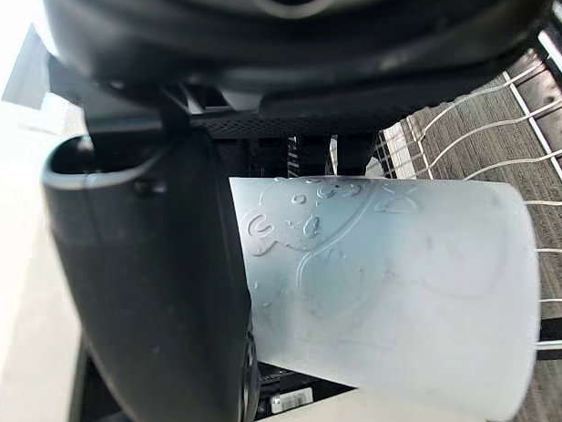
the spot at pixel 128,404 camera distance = 57 mm
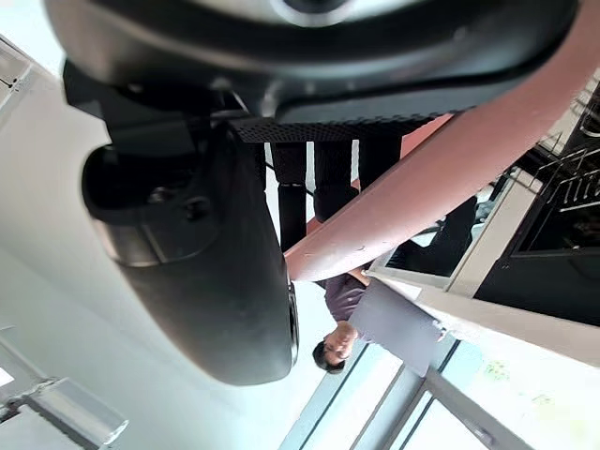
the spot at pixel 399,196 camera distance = 85 mm
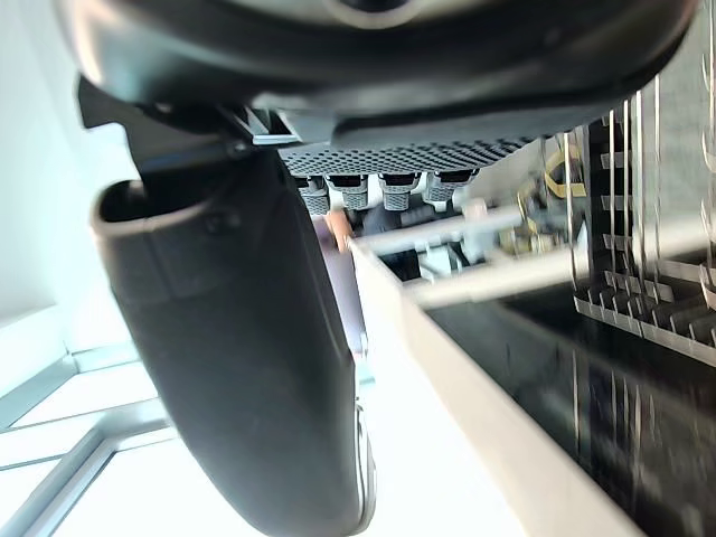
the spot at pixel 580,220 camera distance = 464 mm
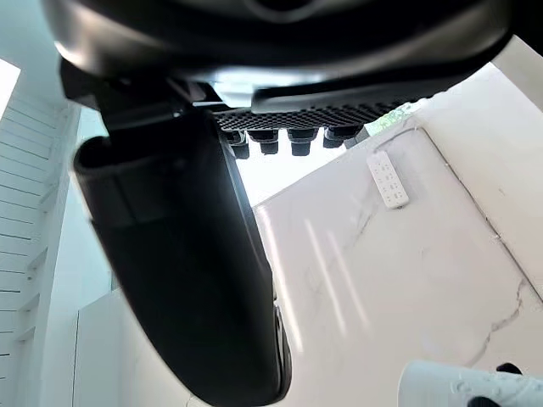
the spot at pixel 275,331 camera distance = 74 mm
